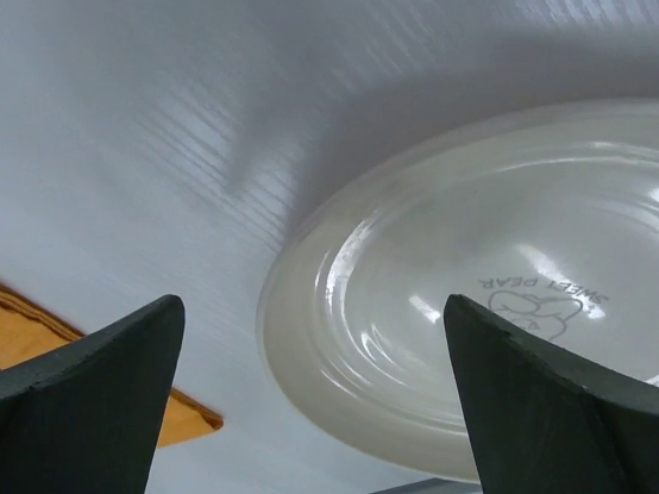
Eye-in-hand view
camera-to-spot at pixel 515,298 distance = 173 millimetres
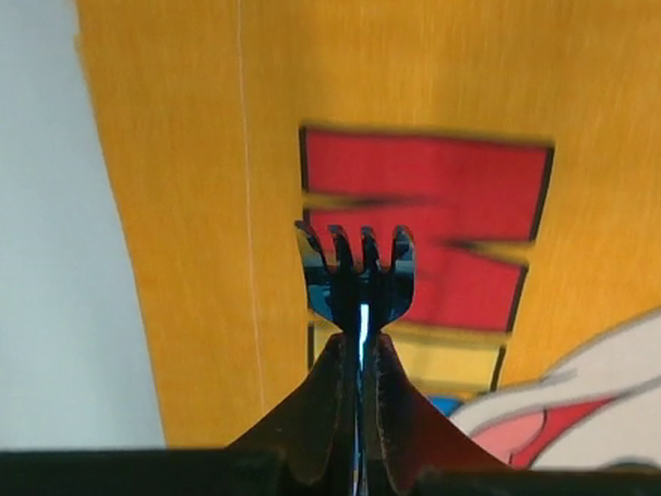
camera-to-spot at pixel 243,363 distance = 239 millimetres
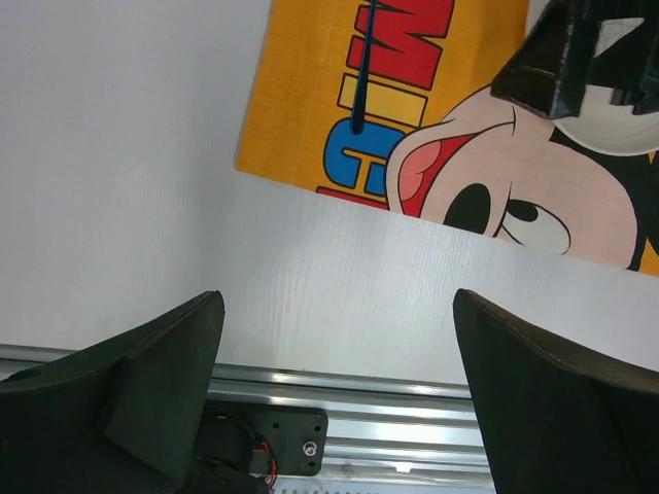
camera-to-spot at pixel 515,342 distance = 96 millimetres
